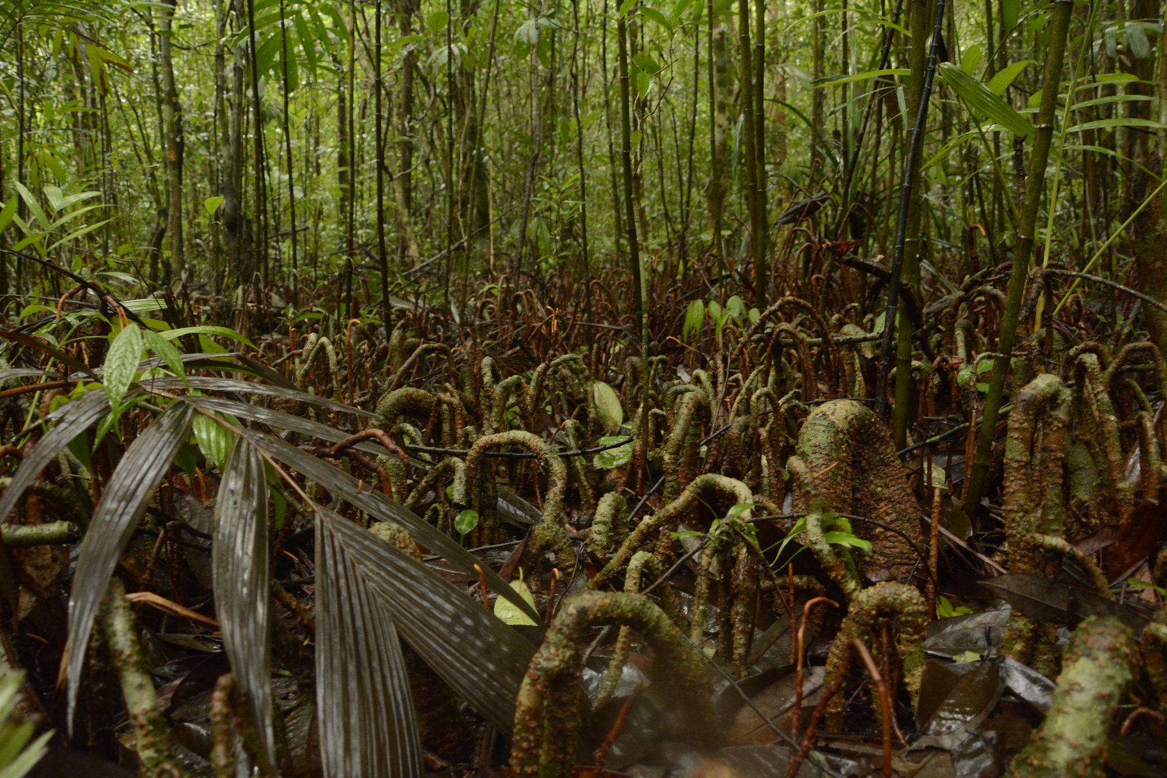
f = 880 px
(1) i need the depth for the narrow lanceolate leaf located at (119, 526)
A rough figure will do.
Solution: ~36 in
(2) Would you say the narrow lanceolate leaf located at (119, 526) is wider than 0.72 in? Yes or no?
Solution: yes
